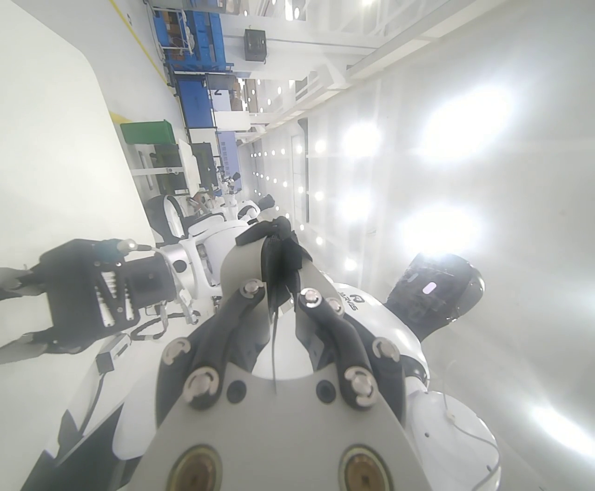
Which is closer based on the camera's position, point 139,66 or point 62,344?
point 62,344

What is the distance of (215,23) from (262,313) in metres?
6.14

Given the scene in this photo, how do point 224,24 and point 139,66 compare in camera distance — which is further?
point 224,24

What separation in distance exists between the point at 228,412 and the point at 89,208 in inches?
23.56

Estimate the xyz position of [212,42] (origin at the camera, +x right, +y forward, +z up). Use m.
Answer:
(-1.520, 4.297, 4.170)

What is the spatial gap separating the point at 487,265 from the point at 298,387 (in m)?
5.10

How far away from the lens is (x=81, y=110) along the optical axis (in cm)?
49.1

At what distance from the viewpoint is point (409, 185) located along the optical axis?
179.55 inches

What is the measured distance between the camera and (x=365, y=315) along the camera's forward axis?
45.7 cm

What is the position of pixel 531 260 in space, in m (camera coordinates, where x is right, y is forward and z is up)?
(3.805, 3.225, -0.255)

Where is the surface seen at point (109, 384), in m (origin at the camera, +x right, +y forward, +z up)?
(-1.209, 1.417, -0.962)

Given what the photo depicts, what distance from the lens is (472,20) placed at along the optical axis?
3378 millimetres

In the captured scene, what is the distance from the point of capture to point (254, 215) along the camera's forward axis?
2.66m

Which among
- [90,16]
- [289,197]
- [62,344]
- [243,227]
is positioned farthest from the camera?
[289,197]

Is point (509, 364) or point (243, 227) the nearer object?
point (243, 227)

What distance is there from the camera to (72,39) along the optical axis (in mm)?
1624

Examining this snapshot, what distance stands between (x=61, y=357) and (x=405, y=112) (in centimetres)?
582.9

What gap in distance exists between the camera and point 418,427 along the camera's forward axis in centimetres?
32.5

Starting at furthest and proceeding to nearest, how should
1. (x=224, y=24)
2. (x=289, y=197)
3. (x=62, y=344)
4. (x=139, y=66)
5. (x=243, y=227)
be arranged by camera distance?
(x=289, y=197), (x=224, y=24), (x=139, y=66), (x=243, y=227), (x=62, y=344)

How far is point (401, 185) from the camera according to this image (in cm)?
470.0

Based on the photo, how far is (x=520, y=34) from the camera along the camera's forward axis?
116.31 inches

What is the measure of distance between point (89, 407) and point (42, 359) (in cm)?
148.4

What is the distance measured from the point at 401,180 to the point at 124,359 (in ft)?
17.90
